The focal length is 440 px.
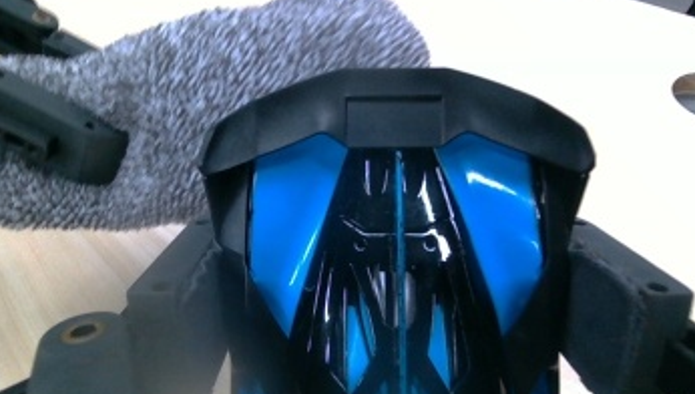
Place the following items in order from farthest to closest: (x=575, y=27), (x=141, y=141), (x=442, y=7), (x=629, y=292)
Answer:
(x=442, y=7)
(x=575, y=27)
(x=141, y=141)
(x=629, y=292)

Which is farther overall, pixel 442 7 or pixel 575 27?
pixel 442 7

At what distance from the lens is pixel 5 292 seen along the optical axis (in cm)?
22.9

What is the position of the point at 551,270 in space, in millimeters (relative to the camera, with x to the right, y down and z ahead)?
(34, 12, 73)

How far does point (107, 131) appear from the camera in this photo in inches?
5.05

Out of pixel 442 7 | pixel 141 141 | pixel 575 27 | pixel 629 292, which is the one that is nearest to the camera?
pixel 629 292

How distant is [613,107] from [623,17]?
0.355 ft

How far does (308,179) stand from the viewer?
75mm

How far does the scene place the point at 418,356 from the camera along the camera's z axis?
7.5 centimetres

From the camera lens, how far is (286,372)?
0.242 ft

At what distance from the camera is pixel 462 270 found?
7.4 centimetres

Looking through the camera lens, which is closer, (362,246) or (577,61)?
(362,246)

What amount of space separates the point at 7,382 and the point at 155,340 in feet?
0.663

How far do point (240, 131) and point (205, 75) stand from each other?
0.062 m

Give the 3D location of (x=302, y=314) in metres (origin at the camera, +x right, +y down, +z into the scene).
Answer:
(-0.008, 0.020, 0.074)

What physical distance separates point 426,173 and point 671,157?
24.7 centimetres

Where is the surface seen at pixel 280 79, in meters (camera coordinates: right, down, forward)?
(-0.020, -0.035, 0.131)

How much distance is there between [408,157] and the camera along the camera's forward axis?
7.5cm

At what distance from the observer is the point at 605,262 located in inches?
2.72

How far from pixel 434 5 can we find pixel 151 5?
25.9 centimetres

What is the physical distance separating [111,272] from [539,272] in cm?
22.7

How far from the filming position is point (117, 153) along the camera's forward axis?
0.134 m

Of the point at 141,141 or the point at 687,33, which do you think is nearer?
the point at 141,141
